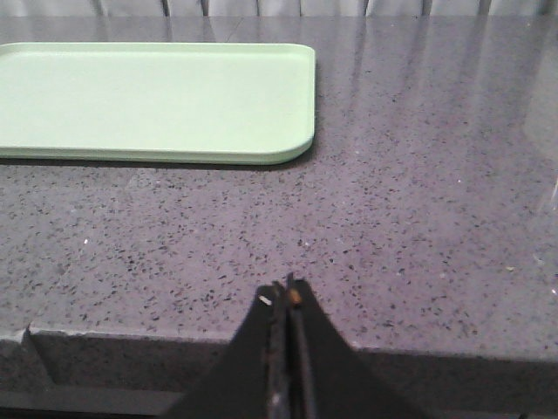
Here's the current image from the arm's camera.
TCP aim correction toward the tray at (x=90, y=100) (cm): left: 16.8 / up: 1.9
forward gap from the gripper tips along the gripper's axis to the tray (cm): 28.7
